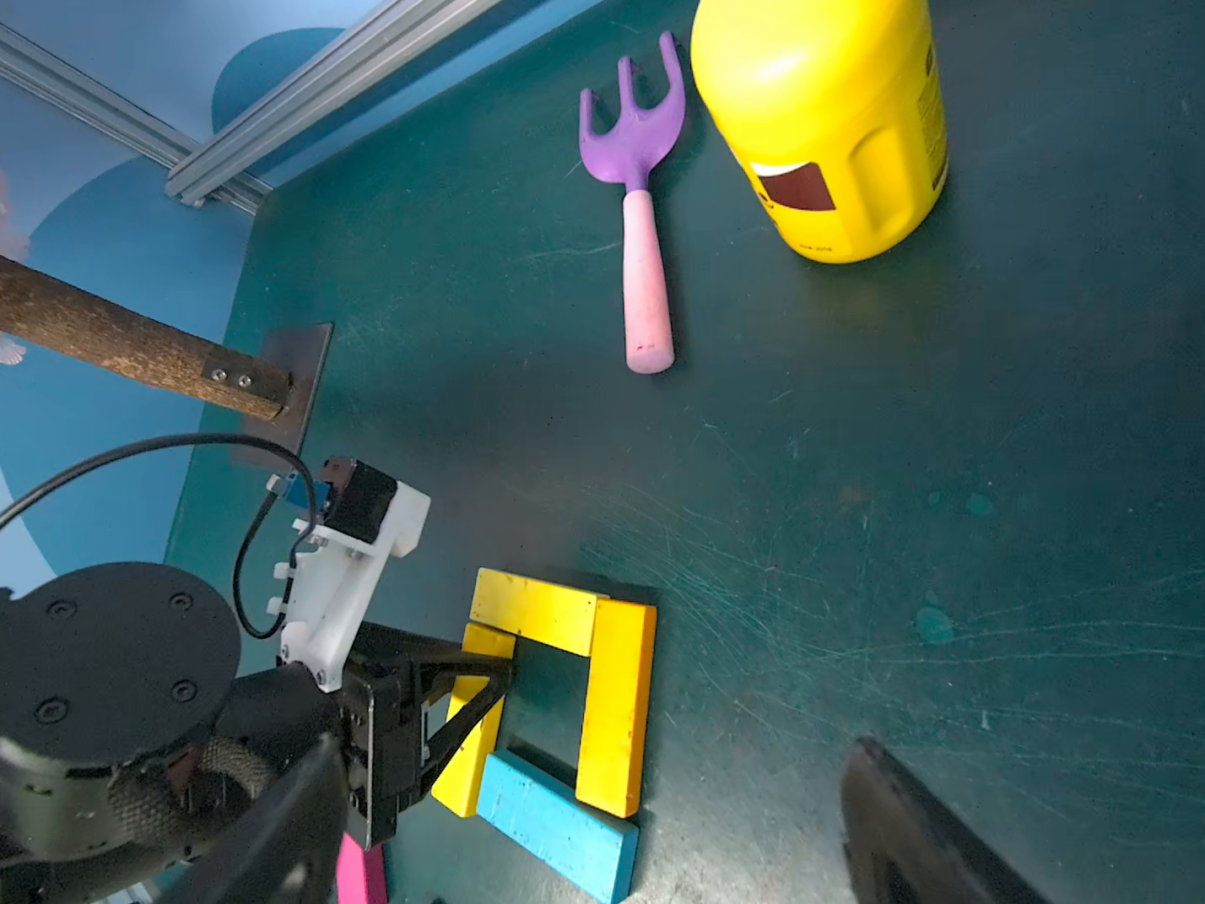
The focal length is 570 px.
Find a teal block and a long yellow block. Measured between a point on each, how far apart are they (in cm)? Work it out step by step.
Teal block: at (577, 839), depth ≈ 26.8 cm
Long yellow block: at (526, 607), depth ≈ 32.1 cm
Difference in the image plane ≈ 9.5 cm
Depth difference = 32.1 - 26.8 = 5.3 cm
Total distance = √(difference in the image plane² + depth difference²) = √(9.5² + 5.3²) = 10.9 cm
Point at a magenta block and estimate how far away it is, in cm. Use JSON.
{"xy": [364, 888], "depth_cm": 34.5}
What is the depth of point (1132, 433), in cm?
19.7
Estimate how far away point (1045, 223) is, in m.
0.226
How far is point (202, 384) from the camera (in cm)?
53.4
